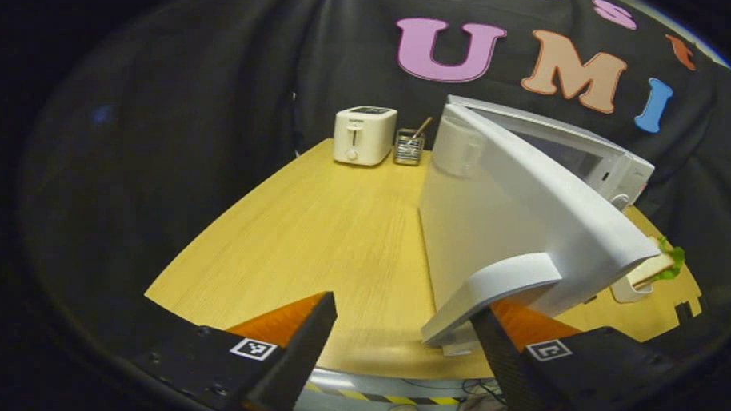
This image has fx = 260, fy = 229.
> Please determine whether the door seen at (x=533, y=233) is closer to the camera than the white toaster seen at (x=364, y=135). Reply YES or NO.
YES
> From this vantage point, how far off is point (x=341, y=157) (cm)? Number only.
60.8
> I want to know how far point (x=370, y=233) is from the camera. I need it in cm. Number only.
40.2
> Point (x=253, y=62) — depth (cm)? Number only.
51.9
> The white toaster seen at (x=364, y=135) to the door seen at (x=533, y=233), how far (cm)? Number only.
49.1
